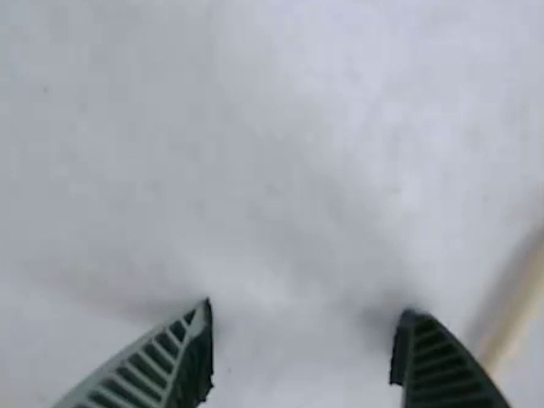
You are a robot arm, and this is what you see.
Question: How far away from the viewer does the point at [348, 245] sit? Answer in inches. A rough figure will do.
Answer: 5in

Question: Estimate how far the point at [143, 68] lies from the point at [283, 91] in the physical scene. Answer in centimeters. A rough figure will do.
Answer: 3cm

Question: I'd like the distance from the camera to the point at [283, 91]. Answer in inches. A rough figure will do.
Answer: 5in

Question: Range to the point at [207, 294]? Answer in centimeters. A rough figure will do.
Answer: 14cm

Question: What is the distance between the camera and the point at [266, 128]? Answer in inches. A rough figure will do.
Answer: 5in

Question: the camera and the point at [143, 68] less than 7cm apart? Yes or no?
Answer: no

